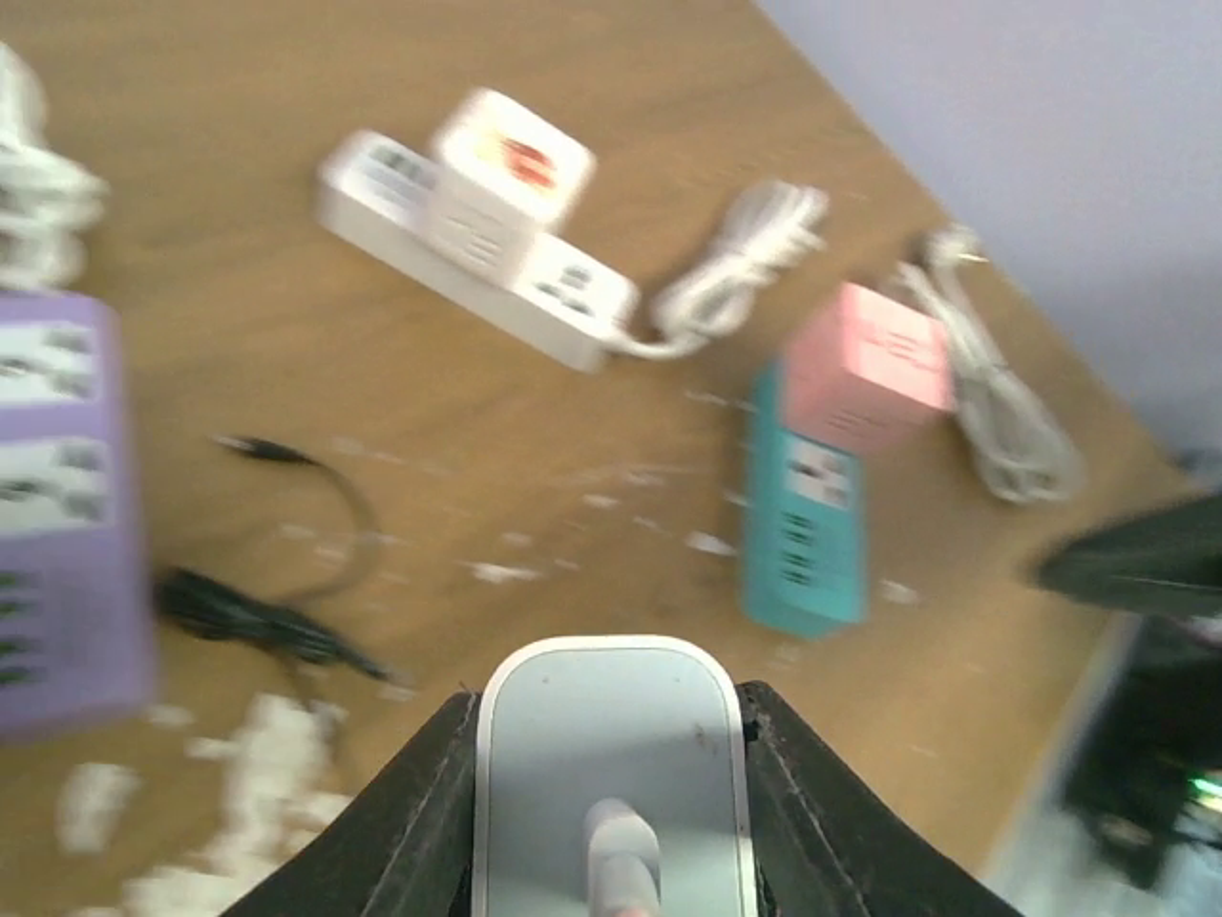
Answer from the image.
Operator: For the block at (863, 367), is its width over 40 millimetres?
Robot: Yes
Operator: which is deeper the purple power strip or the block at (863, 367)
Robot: The block
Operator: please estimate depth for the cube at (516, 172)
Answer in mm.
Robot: 319 millimetres
